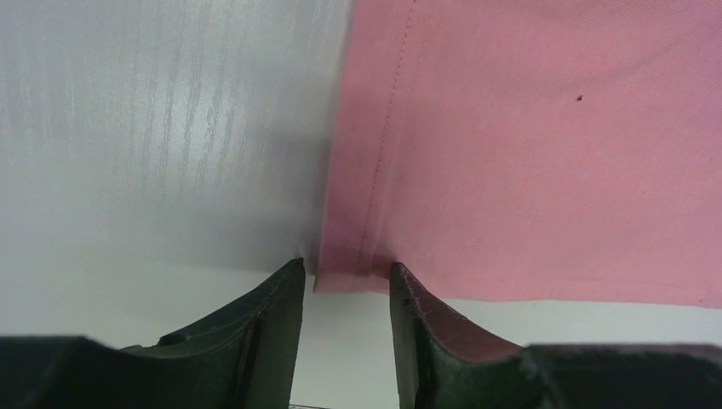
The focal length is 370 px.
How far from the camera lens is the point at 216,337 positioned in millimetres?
73

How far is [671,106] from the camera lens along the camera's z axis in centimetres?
13.1

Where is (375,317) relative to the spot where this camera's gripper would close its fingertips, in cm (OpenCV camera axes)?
(1.2, 2.7, 2.2)

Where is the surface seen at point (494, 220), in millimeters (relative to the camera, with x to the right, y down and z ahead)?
(52, 5, 149)

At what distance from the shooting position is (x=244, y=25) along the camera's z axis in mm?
104

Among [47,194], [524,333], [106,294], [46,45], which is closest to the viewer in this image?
[46,45]

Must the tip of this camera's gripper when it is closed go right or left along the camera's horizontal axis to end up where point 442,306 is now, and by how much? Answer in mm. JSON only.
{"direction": "right", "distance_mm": 28}

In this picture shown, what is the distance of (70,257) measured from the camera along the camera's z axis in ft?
0.448

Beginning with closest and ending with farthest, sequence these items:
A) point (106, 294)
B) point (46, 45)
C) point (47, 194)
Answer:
point (46, 45), point (47, 194), point (106, 294)

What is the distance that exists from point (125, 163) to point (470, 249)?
0.437ft

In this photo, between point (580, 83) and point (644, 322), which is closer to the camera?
point (580, 83)

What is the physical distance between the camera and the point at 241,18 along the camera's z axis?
0.103 metres

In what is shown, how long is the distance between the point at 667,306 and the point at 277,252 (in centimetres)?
20.3

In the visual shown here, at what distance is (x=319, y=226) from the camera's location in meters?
0.141

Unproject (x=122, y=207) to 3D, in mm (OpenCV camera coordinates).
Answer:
(-87, 0, 128)

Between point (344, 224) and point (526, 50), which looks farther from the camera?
point (344, 224)

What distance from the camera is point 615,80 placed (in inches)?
4.88

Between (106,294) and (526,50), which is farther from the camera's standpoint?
(106,294)

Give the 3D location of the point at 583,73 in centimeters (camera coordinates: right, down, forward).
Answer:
(7.3, -4.5, 12.2)

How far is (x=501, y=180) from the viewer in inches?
5.50

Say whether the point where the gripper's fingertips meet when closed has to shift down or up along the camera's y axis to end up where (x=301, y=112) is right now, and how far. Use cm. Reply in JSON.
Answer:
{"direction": "up", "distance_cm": 5.5}

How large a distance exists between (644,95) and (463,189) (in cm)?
7.0

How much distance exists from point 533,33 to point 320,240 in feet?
0.336

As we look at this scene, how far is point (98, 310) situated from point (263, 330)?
11.3 centimetres

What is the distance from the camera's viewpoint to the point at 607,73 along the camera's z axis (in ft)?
0.402

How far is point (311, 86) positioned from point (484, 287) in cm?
11.7

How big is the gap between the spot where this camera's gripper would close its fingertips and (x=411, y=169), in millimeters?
48
